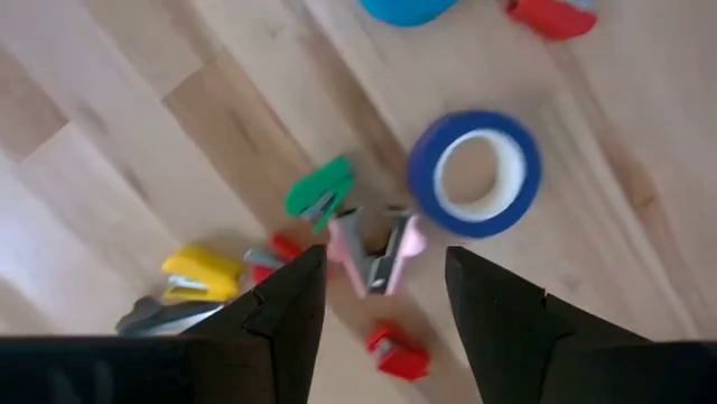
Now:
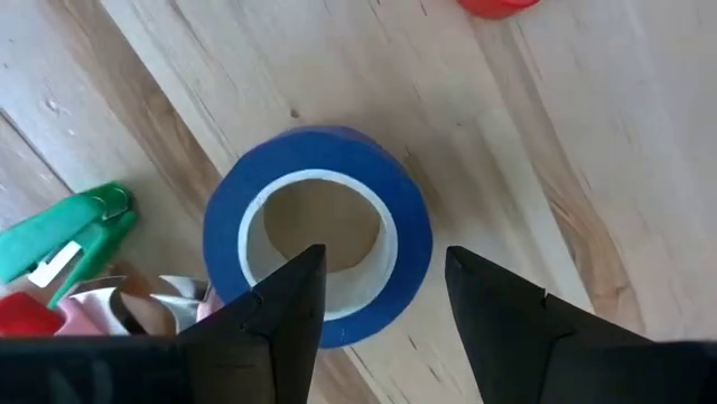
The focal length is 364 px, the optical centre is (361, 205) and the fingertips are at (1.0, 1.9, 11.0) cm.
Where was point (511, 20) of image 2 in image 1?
[569, 40]
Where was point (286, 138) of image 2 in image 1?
[447, 122]
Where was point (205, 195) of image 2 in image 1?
[392, 158]
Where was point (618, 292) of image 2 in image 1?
[649, 202]
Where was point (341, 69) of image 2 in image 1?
[471, 74]
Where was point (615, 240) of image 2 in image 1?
[644, 167]
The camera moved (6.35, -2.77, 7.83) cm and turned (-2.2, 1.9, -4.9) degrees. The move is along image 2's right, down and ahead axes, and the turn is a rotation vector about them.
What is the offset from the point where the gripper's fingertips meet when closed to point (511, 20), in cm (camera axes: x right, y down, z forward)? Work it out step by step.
Match in image 1: (569, 40)
Lens distortion: small
Corrected for the turn = (569, 40) rotated by (2.2, -1.9, 4.9) degrees = (570, 44)
Parallax in x = 570 - 511 = 59 px
Pixels from centre = 570 - 361 = 209 px
Depth = (focal length * move right - pixels from centre * move ahead) / parallax = (364 * 6.35 - 209 * 7.83) / 59 = (2311.4 - 1636.47) / 59 = 674.93 / 59 = 11.4 cm
Right of the camera = (x - centre x) * depth / focal length = (511 - 361) * 11.4 / 364 = 4.7 cm
Down from the camera = (y - centre y) * depth / focal length = (20 - 205) * 11.4 / 364 = -5.8 cm
Offset = (right, down, depth) - fingertips = (4.7, -5.8, 11.4) - (1.0, 1.9, 11.0) = (3.7, -7.7, 0.4) cm
Is that point where the fingertips would close? no
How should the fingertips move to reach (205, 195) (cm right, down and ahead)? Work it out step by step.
Match in image 1: (392, 158)
Lens distortion: small
Corrected for the turn = (392, 158) rotated by (2.2, -1.9, 4.9) degrees = (385, 146)
Parallax in x = 385 - 205 = 180 px
Pixels from centre = 385 - 361 = 24 px
Depth = (focal length * move right - pixels from centre * move ahead) / parallax = (364 * 6.35 - 24 * 7.83) / 180 = (2311.4 - 187.92) / 180 = 2123.48 / 180 = 11.8 cm
Right of the camera = (x - centre x) * depth / focal length = (205 - 361) * 11.8 / 364 = -5.1 cm
Down from the camera = (y - centre y) * depth / focal length = (195 - 205) * 11.8 / 364 = -0.3 cm
Offset = (right, down, depth) - fingertips = (-5.1, -0.3, 11.8) - (1.0, 1.9, 11.0) = (-6.1, -2.2, 0.8) cm
Is that point where the fingertips would close? no
